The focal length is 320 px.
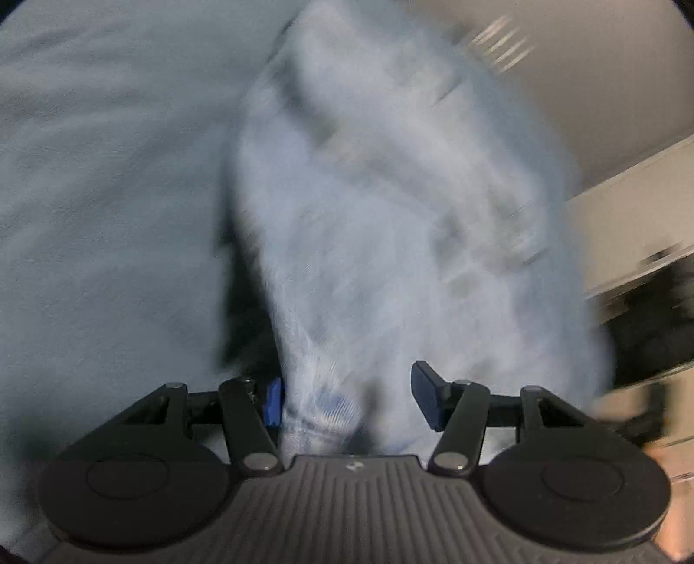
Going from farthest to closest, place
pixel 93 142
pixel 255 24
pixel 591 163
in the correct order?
pixel 591 163, pixel 255 24, pixel 93 142

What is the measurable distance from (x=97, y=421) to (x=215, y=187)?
0.145m

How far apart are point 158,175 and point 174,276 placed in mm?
66

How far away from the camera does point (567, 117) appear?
1607 millimetres

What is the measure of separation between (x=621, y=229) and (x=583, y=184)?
54.0 centimetres

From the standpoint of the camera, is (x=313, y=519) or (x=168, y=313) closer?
(x=313, y=519)

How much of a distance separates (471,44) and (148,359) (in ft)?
6.437

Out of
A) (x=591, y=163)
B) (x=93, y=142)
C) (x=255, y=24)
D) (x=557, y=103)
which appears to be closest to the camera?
(x=93, y=142)

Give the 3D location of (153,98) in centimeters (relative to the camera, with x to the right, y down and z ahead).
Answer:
(-13.3, -12.8, 15.7)

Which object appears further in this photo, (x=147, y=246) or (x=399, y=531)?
(x=147, y=246)

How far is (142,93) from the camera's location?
5.94 inches

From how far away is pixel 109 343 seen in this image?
11.7 cm

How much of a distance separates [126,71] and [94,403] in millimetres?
211

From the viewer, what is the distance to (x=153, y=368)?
127 millimetres

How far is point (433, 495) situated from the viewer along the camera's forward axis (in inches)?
2.01

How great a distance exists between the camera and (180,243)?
15.3cm

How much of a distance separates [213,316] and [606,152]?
2834 millimetres

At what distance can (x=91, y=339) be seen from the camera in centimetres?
11.2

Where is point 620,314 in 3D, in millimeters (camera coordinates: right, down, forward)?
(1568, 138, 1416)

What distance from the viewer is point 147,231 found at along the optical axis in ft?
0.474

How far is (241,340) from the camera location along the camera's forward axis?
16.0 centimetres

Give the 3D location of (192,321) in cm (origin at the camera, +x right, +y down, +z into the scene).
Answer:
(-7.9, 1.5, 14.6)

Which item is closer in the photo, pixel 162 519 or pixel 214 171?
pixel 162 519
